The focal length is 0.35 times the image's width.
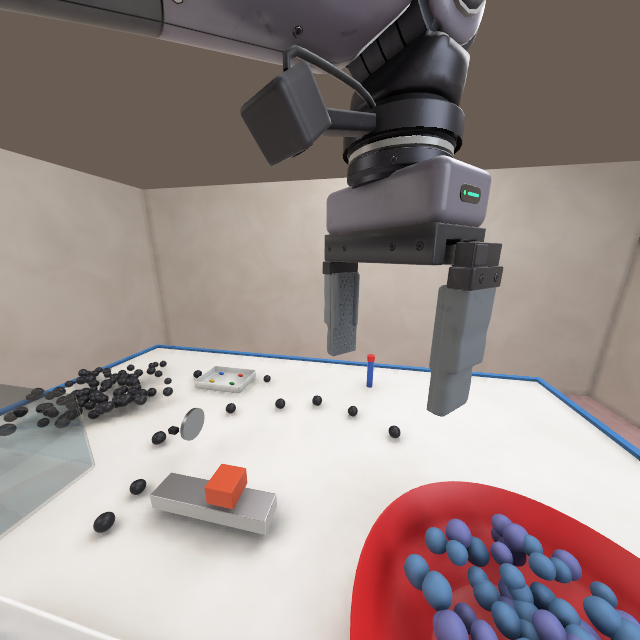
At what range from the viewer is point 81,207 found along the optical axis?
79.21 inches

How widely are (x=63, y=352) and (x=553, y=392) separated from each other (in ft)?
9.97

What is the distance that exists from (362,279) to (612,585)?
212.4 centimetres

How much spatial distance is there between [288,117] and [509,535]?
1.679 feet

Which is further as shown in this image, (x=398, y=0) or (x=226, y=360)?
(x=226, y=360)

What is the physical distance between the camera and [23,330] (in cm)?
171.3

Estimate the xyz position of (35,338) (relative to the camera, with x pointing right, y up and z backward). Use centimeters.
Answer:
(-205.9, -13.4, -177.7)

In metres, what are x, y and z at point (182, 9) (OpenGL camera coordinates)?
(-0.045, 0.102, -0.081)

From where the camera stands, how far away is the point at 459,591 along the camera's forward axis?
34.1 centimetres

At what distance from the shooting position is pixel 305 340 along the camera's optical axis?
2.59 metres

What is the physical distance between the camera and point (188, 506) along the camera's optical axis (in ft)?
1.38

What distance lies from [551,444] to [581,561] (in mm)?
350

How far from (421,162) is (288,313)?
8.078 ft

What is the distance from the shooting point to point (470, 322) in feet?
0.41

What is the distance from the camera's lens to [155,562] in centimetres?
37.8

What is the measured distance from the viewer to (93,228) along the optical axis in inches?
82.93

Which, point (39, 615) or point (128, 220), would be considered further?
point (128, 220)

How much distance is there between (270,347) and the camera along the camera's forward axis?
269.5 centimetres

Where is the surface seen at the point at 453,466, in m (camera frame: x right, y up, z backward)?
(0.300, -0.329, -0.551)

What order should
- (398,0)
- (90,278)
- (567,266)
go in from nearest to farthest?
(398,0)
(567,266)
(90,278)

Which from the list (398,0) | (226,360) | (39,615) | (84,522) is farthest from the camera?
(226,360)

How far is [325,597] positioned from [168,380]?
750 millimetres

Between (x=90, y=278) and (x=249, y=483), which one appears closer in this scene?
(x=249, y=483)
